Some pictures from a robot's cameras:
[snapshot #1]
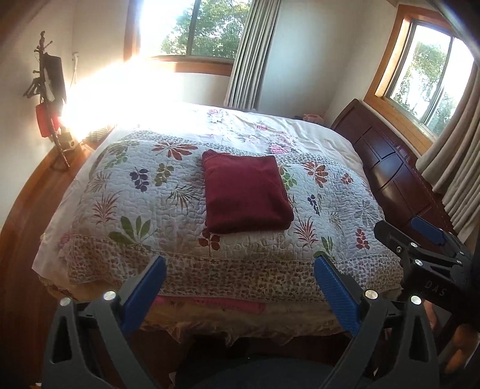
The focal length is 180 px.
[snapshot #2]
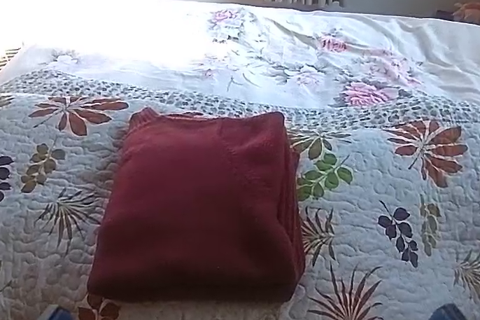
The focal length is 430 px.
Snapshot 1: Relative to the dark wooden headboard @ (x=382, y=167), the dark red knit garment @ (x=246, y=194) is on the left in the image.
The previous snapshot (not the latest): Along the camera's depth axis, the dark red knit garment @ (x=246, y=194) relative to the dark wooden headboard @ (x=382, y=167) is closer.
